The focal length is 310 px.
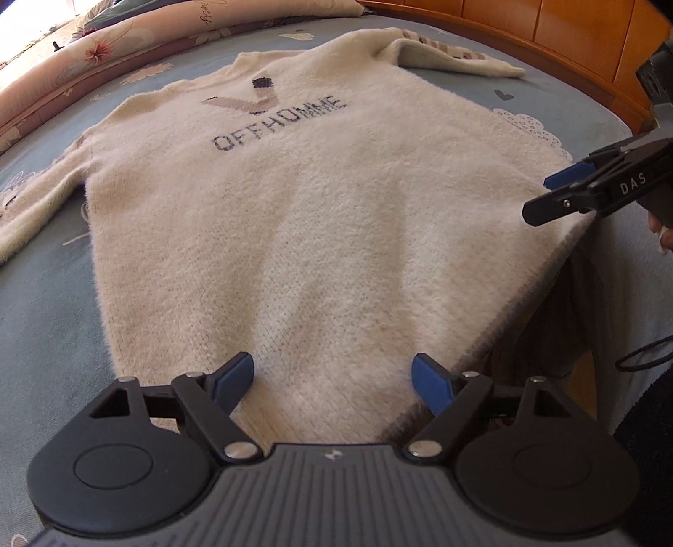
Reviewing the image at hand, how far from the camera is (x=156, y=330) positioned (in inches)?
6.36

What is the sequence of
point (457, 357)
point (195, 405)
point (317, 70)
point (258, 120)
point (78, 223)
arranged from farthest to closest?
1. point (317, 70)
2. point (258, 120)
3. point (78, 223)
4. point (457, 357)
5. point (195, 405)

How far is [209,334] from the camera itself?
0.163m

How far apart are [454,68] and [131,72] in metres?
0.833

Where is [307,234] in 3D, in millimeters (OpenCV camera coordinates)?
(-16, -32, 203)

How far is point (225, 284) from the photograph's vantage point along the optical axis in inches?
7.12

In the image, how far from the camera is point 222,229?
0.205m

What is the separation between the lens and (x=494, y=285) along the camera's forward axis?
18.2 cm

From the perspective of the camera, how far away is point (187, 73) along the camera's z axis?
1.565 feet

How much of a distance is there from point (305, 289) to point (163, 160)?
0.211 m

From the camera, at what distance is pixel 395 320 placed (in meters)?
0.171

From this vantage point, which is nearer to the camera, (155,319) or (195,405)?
(195,405)

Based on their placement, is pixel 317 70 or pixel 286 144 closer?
pixel 286 144

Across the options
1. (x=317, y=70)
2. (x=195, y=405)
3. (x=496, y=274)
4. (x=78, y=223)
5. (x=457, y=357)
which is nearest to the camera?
(x=195, y=405)

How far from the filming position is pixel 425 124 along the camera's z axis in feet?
0.939

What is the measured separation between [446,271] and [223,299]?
5.37 inches

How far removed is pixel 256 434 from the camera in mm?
136

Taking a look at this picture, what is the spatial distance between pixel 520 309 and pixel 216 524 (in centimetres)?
20.2

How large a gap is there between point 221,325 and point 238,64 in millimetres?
459

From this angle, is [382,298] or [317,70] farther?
[317,70]

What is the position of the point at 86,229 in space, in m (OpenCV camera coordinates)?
(-0.232, -0.052, 0.224)

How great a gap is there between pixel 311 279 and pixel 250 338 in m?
0.049

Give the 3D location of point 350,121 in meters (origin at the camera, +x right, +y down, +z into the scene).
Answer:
(0.017, -0.163, 0.286)
